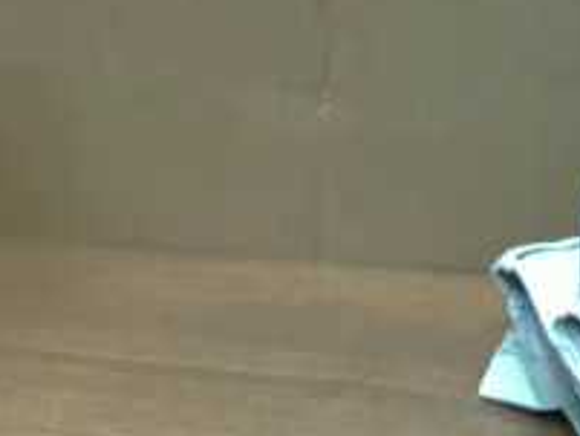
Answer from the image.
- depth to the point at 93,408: 47.9cm.
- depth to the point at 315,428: 46.2cm.
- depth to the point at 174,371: 51.7cm.
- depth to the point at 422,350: 53.7cm.
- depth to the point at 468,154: 60.0cm.
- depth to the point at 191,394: 49.4cm.
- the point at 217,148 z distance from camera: 63.6cm.
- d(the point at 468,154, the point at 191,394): 23.8cm.
